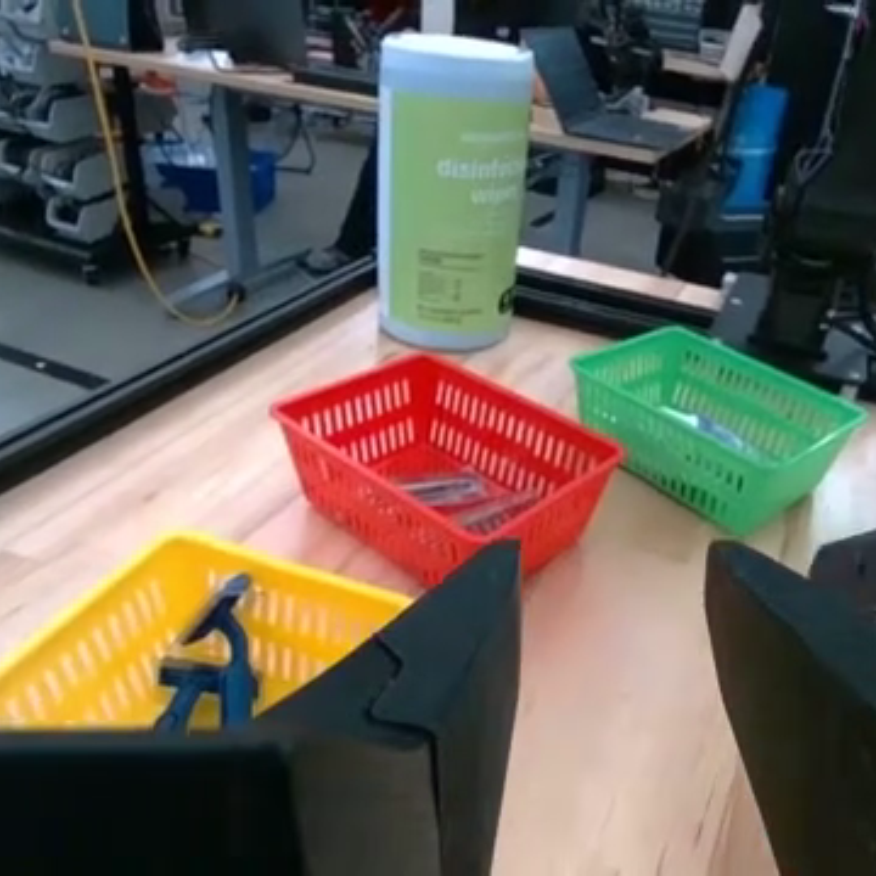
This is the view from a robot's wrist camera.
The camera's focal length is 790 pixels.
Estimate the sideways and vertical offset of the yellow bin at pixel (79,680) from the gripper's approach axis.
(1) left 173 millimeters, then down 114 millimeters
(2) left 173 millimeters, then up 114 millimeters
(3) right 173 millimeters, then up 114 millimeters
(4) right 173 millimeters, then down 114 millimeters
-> 1
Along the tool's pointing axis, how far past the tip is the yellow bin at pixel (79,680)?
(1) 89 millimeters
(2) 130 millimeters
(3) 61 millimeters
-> 2
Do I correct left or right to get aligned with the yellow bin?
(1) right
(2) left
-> 2
